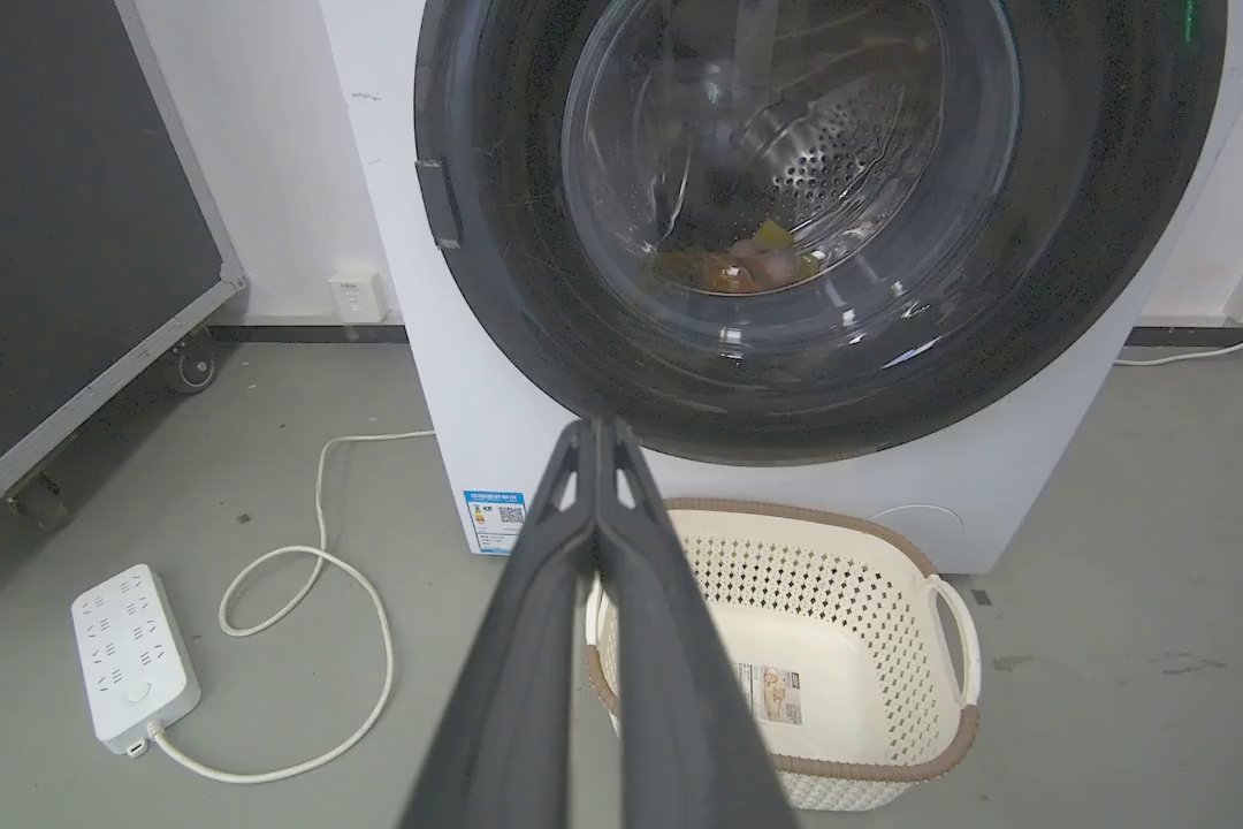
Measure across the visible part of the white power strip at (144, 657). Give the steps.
Actual size: about 11.3 cm
Opposite edges: (84, 679), (183, 643)
Apparent size = sqrt((183 - 84)^2 + (679 - 643)^2) = 105 px
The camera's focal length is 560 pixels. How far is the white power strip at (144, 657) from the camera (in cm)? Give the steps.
Distance = focal length * actual size / apparent size = 560 * 11.3 / 105 = 60.3 cm
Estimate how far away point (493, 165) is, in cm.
39.4
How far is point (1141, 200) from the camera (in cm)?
33.8
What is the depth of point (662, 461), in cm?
56.8
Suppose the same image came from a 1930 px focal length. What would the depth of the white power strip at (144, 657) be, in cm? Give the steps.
Distance = focal length * actual size / apparent size = 1930 * 11.3 / 105 = 207.7 cm
